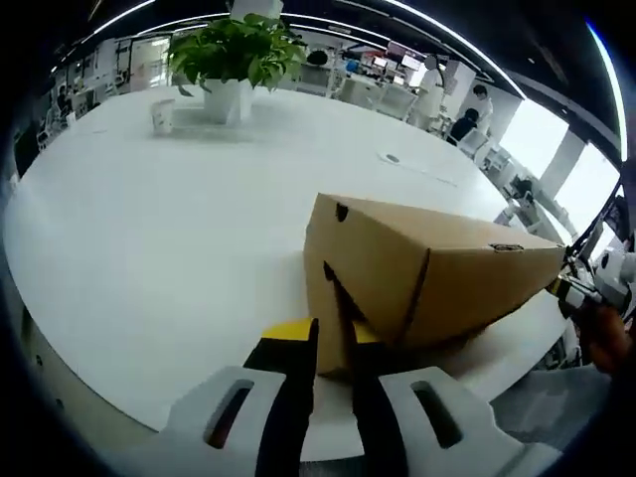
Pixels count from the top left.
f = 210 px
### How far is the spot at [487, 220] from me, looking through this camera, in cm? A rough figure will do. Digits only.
49

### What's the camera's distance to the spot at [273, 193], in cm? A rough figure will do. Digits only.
32

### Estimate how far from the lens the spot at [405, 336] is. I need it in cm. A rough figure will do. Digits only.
7

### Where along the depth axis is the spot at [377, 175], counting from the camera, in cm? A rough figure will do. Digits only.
45

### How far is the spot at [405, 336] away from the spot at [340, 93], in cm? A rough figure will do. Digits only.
324

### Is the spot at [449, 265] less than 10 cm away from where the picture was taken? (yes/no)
Yes.

